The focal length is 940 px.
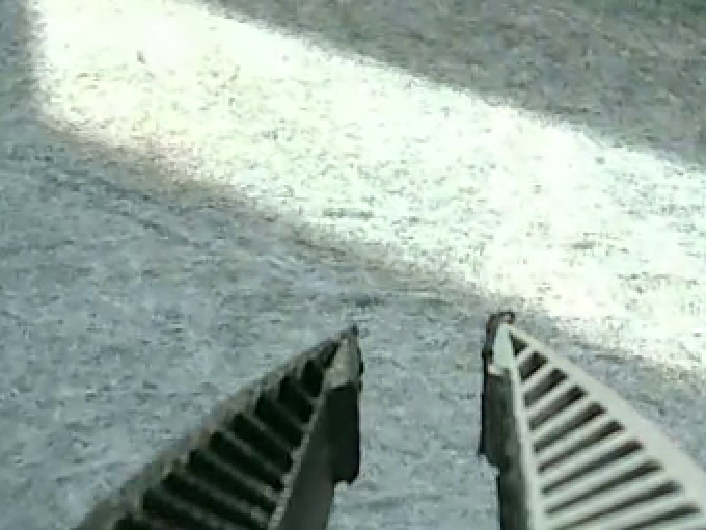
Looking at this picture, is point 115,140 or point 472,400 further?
point 115,140

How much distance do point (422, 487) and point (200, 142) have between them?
0.11 meters

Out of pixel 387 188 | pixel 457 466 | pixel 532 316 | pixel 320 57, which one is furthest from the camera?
pixel 320 57

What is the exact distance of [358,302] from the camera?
228 mm

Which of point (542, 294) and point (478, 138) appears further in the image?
point (478, 138)

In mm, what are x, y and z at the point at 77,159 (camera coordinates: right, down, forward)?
(-71, -28, 246)

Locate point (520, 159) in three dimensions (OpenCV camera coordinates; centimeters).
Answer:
(4.7, -3.0, 25.8)

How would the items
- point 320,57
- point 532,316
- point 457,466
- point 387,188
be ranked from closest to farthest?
point 457,466, point 532,316, point 387,188, point 320,57

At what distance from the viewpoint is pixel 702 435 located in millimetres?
214

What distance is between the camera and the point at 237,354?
0.22 meters

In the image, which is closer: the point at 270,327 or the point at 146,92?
the point at 270,327

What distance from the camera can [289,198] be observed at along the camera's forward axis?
0.801ft

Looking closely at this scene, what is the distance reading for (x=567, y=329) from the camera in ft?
0.75

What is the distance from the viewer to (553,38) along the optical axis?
28.9 centimetres

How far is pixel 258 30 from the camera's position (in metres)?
0.28

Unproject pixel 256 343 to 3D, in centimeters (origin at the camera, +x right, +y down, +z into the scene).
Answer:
(-2.2, 1.8, 21.9)

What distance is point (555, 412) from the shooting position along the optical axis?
4.28 inches

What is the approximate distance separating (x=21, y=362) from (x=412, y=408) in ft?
0.28

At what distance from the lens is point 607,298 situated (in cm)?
23.3

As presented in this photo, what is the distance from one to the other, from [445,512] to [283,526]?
107 mm

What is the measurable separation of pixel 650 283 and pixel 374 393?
79 mm

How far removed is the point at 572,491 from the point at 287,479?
3.1cm

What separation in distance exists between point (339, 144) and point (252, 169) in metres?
0.03
